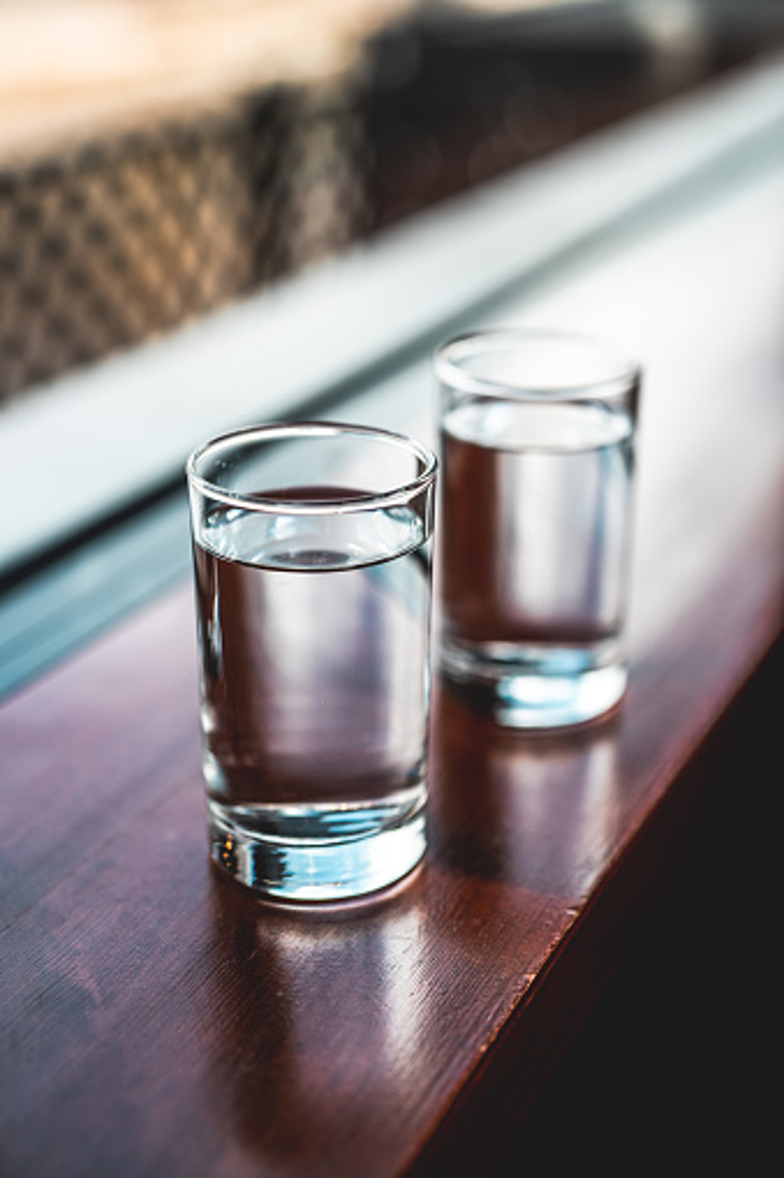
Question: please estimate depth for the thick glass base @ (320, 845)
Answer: 50.8 centimetres.

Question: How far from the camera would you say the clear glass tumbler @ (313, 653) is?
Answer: 50.0 centimetres.

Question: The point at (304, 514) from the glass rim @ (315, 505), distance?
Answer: 0.5 centimetres.

